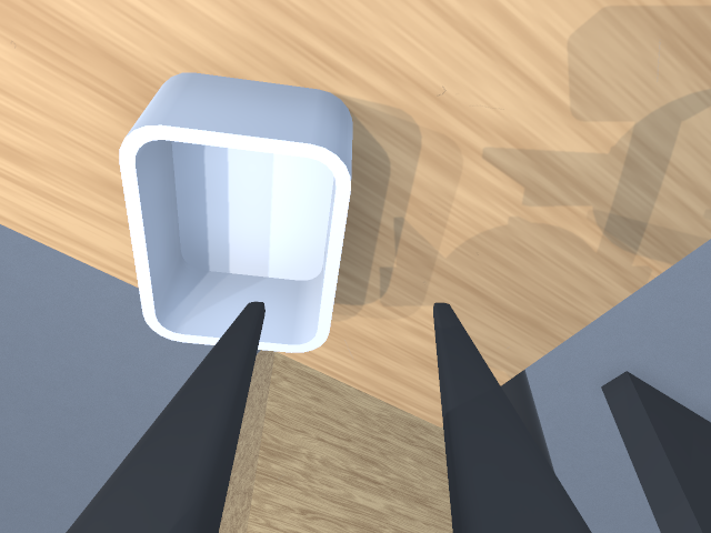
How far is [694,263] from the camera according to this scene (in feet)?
4.99

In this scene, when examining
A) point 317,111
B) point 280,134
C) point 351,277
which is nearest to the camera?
point 280,134

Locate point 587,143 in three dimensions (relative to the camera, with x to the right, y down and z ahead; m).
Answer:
(0.120, -0.063, 0.287)

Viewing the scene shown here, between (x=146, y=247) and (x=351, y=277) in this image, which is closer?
(x=146, y=247)

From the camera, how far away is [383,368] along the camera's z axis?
40.2cm

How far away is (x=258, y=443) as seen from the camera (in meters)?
1.41

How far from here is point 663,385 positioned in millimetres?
1858

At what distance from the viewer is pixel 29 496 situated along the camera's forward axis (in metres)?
2.37

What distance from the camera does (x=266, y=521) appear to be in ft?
4.18

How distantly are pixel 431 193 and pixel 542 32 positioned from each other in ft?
0.32

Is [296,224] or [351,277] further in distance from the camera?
[351,277]

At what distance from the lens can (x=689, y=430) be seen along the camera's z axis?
1.80 metres

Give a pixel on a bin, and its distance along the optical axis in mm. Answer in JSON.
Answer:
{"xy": [238, 208], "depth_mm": 311}

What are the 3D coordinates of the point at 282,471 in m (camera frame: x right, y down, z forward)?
(-0.182, 0.511, 1.387)

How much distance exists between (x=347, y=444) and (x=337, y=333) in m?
1.28

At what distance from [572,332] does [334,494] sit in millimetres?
1210

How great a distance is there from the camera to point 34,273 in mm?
1565

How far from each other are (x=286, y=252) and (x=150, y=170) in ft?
0.33
